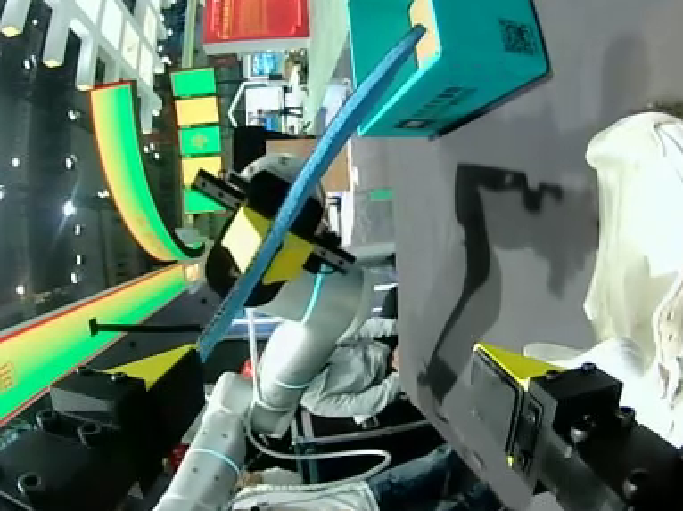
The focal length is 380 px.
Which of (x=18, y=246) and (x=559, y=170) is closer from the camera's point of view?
(x=559, y=170)

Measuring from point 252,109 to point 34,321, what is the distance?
18.928ft

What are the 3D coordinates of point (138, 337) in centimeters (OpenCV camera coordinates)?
(-417.4, 178.7, 692.1)

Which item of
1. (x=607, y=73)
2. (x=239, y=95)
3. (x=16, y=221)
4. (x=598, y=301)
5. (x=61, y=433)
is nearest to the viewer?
(x=61, y=433)

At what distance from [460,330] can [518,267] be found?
0.218 metres

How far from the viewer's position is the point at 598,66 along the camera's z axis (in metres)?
0.265

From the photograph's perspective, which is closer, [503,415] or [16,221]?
[503,415]

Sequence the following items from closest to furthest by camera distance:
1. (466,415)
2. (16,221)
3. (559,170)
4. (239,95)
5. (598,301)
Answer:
(598,301), (559,170), (466,415), (16,221), (239,95)

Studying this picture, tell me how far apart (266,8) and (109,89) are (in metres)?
3.480

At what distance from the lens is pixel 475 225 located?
0.561 metres

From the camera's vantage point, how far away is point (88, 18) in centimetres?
504.3

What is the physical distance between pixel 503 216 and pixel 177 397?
0.477 meters

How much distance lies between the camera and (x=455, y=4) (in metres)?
0.308

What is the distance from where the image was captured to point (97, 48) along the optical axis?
5.571 metres

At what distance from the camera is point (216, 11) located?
6044 mm

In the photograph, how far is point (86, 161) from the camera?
610.4 cm

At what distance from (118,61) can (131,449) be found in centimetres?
869.8

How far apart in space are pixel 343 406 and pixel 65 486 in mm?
2225

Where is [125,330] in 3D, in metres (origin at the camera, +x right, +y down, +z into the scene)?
(-4.271, 1.588, 6.588)

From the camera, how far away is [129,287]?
692.2 centimetres

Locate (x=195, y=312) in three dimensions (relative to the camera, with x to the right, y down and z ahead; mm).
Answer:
(-3117, 1269, 7650)

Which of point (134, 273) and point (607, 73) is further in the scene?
point (134, 273)

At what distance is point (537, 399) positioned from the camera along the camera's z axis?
7.0 centimetres
